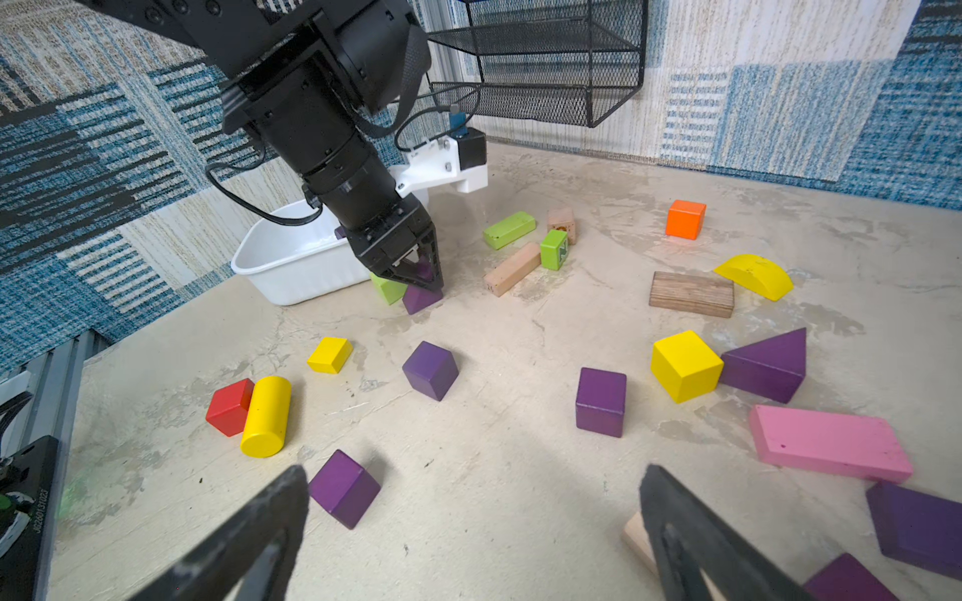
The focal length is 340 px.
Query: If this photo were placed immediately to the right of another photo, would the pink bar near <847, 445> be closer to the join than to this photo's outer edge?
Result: No.
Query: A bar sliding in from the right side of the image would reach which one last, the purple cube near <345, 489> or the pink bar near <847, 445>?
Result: The purple cube.
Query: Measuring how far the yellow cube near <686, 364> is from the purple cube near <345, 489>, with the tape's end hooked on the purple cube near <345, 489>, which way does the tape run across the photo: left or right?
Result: Right.
